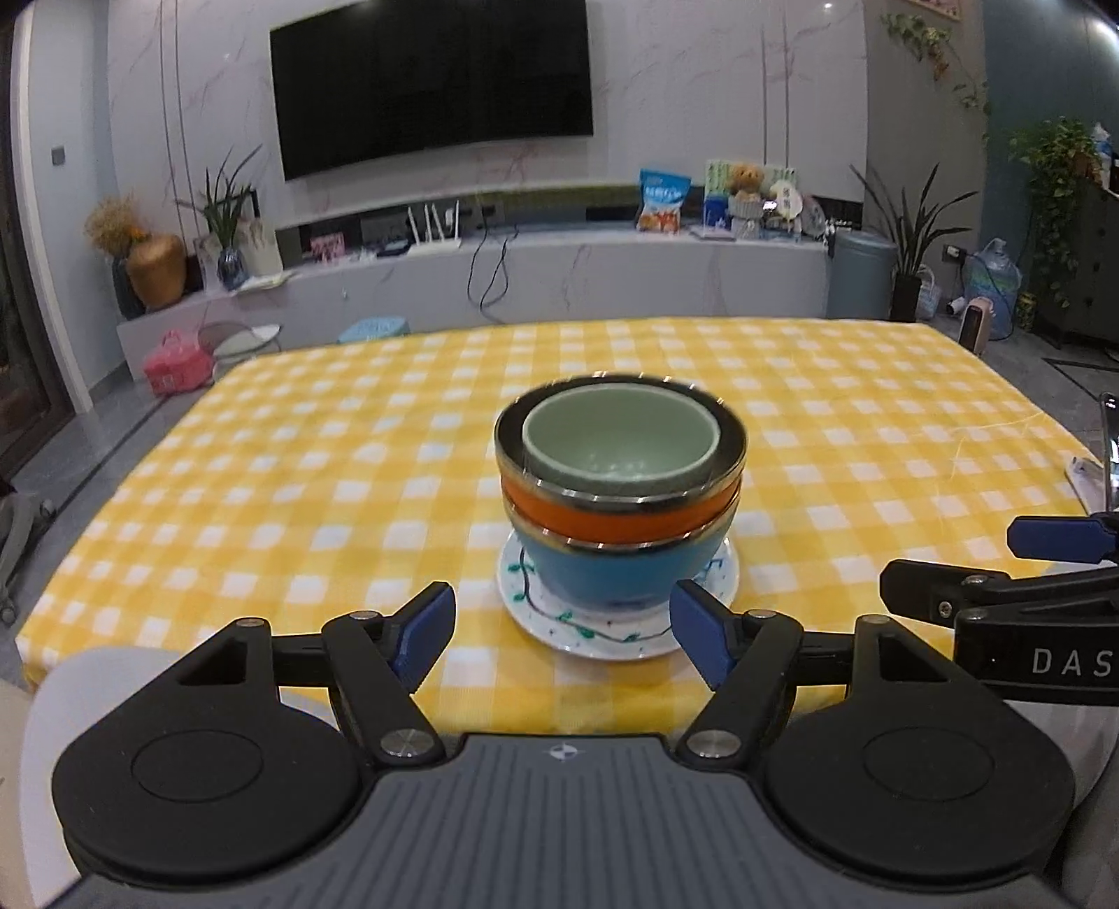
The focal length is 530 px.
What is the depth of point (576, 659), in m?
0.272
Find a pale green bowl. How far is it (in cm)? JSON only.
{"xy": [608, 440], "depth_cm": 27.1}
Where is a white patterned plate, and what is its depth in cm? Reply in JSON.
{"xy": [615, 635], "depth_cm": 26.9}
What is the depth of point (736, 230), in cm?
168.1
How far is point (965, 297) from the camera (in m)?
1.765
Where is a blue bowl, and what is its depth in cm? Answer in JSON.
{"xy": [580, 573], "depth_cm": 24.0}
